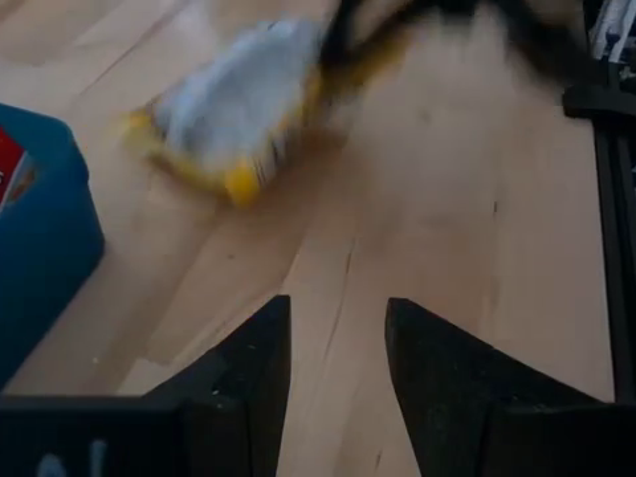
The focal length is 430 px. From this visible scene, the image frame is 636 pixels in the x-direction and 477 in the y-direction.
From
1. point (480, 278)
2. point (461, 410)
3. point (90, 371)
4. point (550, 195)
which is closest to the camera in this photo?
point (461, 410)

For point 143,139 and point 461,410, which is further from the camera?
point 143,139

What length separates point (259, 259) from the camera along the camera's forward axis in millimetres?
216

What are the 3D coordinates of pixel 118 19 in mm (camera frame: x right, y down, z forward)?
(-163, -179, 344)

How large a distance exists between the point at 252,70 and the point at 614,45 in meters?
0.294

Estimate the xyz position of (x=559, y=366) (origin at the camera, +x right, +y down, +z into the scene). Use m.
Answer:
(0.107, 0.057, 0.192)

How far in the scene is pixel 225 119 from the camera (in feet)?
0.745

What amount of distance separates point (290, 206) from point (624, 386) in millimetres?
175

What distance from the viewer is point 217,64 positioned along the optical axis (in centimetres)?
23.1

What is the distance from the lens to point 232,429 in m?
0.051

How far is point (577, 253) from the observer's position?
9.01 inches

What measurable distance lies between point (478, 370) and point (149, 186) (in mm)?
217

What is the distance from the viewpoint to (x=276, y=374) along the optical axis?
8.1 centimetres

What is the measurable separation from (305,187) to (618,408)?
0.213 meters

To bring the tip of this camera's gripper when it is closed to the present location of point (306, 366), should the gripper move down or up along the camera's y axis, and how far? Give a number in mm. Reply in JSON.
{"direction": "down", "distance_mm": 35}

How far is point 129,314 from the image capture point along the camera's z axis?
0.194m

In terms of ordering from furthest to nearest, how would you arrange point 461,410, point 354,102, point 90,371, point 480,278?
point 354,102 > point 480,278 > point 90,371 > point 461,410

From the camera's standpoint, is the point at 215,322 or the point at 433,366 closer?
the point at 433,366

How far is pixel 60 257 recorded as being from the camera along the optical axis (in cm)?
18.1

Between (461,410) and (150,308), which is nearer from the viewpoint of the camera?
(461,410)

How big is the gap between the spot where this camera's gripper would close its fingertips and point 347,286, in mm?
100

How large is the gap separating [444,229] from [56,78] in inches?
11.07

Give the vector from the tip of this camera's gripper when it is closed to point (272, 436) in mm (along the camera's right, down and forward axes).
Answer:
(-15, 18, -28)

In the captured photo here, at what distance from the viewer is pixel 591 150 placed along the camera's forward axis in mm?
278

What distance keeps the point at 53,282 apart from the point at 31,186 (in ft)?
0.160

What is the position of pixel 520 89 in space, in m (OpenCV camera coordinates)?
(0.145, -0.107, 0.314)

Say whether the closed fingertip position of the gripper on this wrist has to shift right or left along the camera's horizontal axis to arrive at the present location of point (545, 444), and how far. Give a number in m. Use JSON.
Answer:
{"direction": "right", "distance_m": 0.020}
